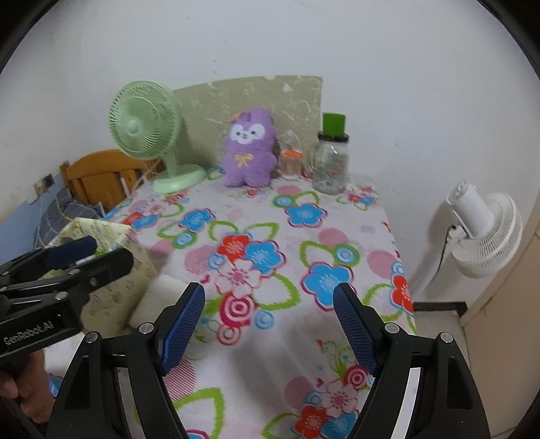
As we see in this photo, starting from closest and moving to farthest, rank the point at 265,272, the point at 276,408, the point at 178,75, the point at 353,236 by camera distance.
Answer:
1. the point at 276,408
2. the point at 265,272
3. the point at 353,236
4. the point at 178,75

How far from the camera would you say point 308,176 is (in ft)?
1.819

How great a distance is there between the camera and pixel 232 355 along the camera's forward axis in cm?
19.9

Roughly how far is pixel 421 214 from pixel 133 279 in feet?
2.614

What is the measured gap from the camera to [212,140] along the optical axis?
600mm

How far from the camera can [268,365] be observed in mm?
189

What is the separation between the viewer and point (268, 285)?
277mm

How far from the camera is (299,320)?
0.232m

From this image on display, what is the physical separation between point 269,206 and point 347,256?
19.9 centimetres

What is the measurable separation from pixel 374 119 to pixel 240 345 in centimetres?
59.1

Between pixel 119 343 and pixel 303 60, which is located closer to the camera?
pixel 119 343

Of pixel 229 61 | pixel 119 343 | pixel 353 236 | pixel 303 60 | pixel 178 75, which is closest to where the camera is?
pixel 119 343

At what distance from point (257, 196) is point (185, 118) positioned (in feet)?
1.273

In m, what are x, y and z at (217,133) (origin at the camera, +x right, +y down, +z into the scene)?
(-0.156, -0.303, 0.582)

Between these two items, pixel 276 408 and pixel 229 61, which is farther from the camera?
pixel 229 61

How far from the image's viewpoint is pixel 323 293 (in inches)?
10.29

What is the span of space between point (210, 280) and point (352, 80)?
0.565 metres

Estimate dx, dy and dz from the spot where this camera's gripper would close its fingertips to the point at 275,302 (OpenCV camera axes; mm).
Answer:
(9, 54, 126)

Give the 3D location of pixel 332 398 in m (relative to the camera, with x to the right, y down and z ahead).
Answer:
(0.065, 0.169, 0.152)

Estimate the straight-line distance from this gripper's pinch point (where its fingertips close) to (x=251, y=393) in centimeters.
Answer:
13.4

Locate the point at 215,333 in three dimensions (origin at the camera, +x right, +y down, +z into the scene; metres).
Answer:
(-0.063, 0.122, 0.221)

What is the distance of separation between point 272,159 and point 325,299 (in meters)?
0.363

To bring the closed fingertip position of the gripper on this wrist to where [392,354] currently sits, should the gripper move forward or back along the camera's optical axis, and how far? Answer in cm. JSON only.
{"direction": "back", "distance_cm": 7.4}

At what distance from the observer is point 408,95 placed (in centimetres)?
37.5

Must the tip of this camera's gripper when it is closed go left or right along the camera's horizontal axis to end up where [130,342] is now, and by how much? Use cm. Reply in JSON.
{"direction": "left", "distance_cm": 5.5}

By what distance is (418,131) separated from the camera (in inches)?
16.77

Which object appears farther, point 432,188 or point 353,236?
point 432,188
